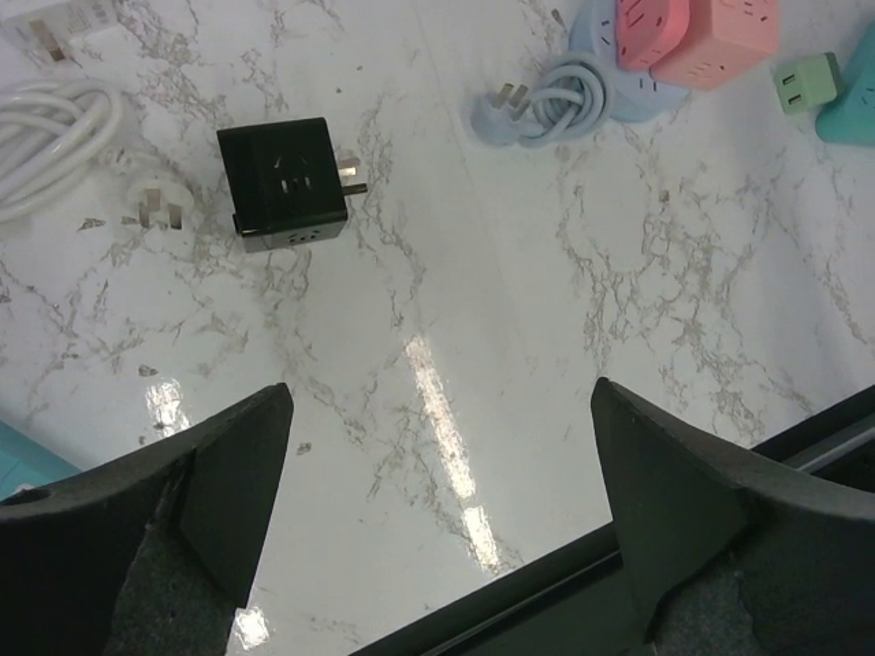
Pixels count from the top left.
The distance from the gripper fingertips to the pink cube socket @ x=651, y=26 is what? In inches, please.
Approx. 12.9 inches
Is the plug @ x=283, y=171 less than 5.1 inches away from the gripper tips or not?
No
